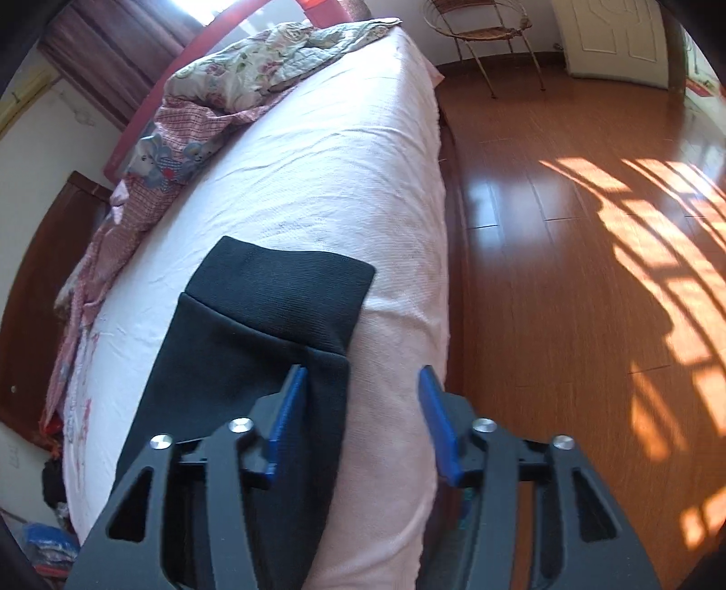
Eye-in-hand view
Prompt: Need the closer of the spot at column 249, row 86 and the spot at column 148, row 354 to the camera.
Response: the spot at column 148, row 354

Prompt: Determine whether the spot at column 543, row 420 is positioned at a distance of less than 40 inches from the camera.
Response: yes

Prompt: How far away does the spot at column 357, row 376 sit from the point where this was shot? Use inches. Roughly is fine.
Response: 6 inches

